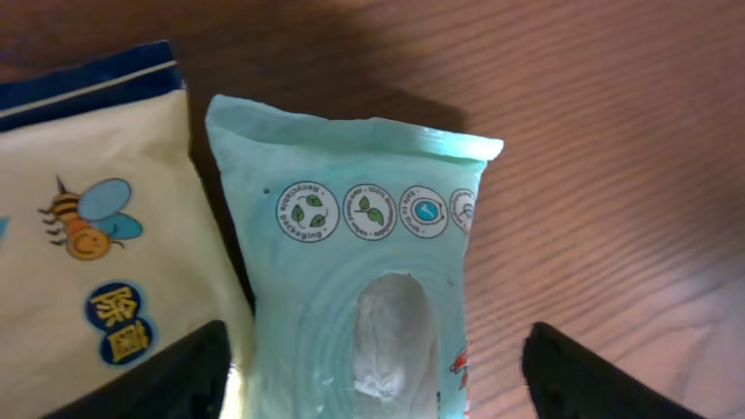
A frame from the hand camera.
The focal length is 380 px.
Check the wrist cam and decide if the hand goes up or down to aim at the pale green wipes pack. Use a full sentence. To line up on the pale green wipes pack, the camera view shows the gripper should go up.
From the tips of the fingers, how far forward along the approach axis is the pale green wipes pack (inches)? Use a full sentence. The axial distance from the jaws to the pale green wipes pack is 0.5 in.
